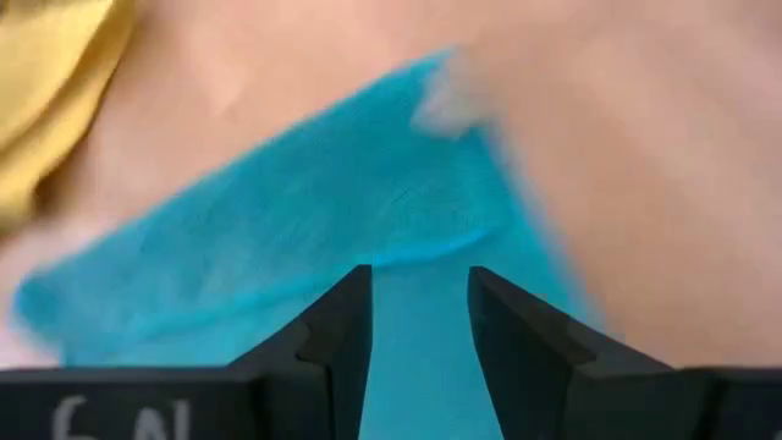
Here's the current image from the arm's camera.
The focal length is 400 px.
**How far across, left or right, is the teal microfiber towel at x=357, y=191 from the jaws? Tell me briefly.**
25 millimetres to the left to line up with the teal microfiber towel at x=357, y=191.

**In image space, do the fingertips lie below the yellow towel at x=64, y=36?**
Yes.

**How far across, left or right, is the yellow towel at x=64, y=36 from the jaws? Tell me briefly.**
219 millimetres to the left to line up with the yellow towel at x=64, y=36.

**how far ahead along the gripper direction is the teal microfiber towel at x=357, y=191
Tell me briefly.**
Roughly 78 millimetres ahead of the tips.

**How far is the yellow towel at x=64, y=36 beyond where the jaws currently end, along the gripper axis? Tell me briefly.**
180 millimetres forward.

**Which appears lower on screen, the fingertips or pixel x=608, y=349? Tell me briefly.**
Pixel x=608, y=349 is lower in the picture.

